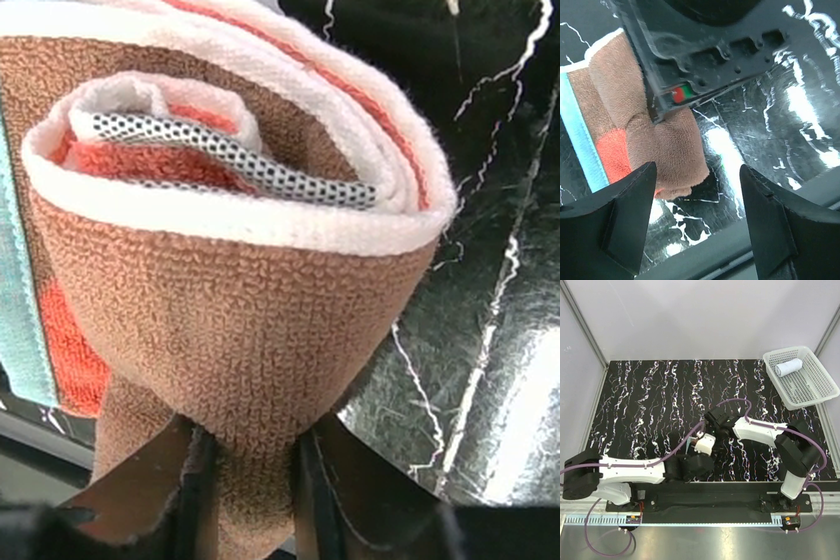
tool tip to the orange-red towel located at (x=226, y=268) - 6 cm
